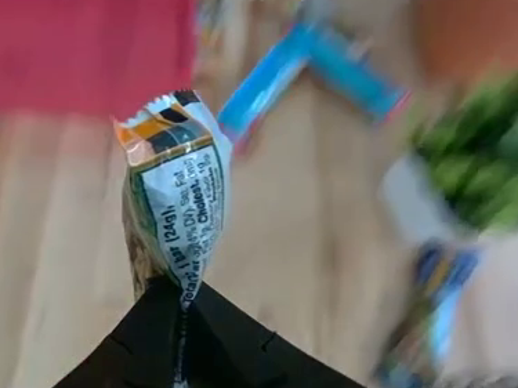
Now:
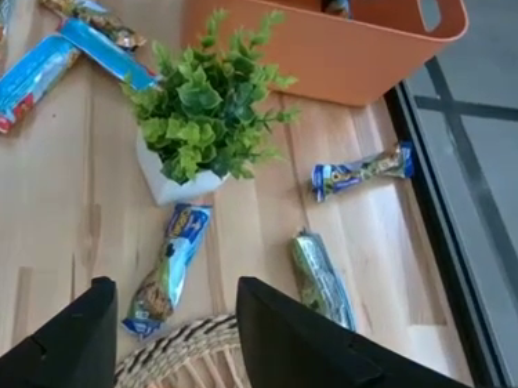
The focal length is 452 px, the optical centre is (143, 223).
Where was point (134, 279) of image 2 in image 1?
[380, 327]
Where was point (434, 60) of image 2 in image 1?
out of view
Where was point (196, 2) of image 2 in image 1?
[470, 5]
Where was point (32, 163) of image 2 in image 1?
[262, 188]
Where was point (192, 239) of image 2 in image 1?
[458, 289]
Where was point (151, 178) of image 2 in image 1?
[401, 212]
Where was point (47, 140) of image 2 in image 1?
[276, 161]
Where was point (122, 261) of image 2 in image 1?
[365, 305]
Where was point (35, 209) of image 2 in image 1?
[269, 240]
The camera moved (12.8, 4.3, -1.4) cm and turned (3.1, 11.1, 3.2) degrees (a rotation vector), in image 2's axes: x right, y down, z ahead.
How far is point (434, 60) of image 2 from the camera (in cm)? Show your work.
Same point in image 1: out of view, so can't triangulate
Depth ≈ 192.7 cm
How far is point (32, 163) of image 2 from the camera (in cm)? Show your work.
Same point in image 1: (262, 188)
Lens distortion: small
With the camera's turn undone = (262, 188) rotated by (-3.1, -11.1, -3.2) degrees = (170, 209)
Parallax in x = 170 - 32 = 138 px
Pixels from centre = 170 - 143 = 27 px
Depth = (focal length × move right - pixels from centre × move ahead) / parallax = (452 × 12.8 - 27 × (-1.4)) / 138 = (5785.6 - (-37.8)) / 138 = 5823.4 / 138 = 42.2 cm
